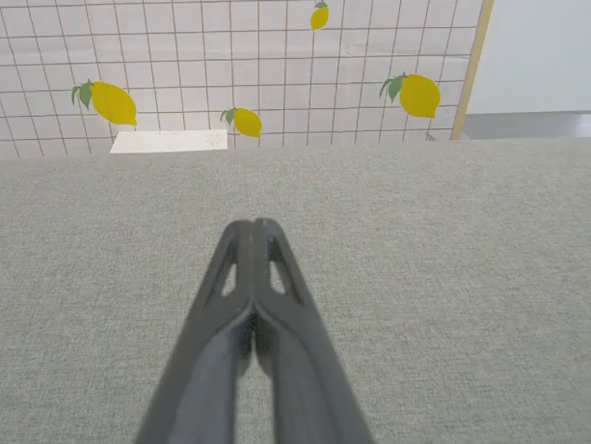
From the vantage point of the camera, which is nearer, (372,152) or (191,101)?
(372,152)

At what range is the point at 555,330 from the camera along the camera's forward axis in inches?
9.70

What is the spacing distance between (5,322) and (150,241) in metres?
0.094

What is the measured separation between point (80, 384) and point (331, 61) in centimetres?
76.0

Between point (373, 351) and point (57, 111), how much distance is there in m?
0.817

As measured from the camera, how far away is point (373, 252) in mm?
288

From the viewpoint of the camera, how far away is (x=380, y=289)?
26.2cm

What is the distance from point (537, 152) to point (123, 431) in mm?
385

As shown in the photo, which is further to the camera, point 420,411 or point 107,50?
point 107,50

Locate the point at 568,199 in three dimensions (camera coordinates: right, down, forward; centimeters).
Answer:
(18.9, -1.6, 34.6)

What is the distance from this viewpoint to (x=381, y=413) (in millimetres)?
205

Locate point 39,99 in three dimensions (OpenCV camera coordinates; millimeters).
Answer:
(-474, -228, 811)

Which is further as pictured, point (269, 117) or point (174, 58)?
point (269, 117)

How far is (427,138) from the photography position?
977mm

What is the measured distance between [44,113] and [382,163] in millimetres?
718

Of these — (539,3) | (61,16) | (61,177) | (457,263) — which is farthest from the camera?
(539,3)

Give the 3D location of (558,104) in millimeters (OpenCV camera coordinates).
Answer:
(605, -272, 1135)

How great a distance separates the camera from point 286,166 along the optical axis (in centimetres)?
38.1

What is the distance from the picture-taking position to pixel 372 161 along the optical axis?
15.28 inches

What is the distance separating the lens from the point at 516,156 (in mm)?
408

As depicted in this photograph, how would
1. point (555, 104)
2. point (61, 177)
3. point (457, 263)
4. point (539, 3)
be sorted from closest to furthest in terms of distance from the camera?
point (457, 263) → point (61, 177) → point (539, 3) → point (555, 104)

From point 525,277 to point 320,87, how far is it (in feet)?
2.203

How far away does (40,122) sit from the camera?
0.840 meters
